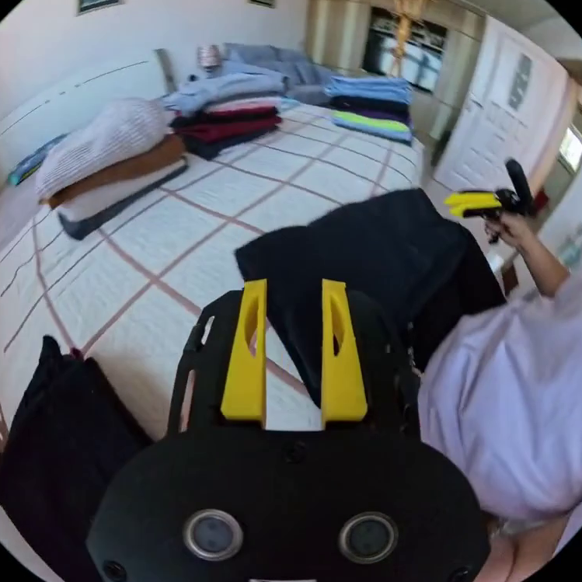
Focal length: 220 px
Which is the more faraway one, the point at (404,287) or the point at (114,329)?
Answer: The point at (404,287).
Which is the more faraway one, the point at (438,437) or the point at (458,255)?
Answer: The point at (458,255).
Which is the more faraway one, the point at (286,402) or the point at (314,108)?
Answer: The point at (314,108).
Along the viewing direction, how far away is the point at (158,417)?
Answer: 250 millimeters.
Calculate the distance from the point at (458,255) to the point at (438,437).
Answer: 480 millimeters.
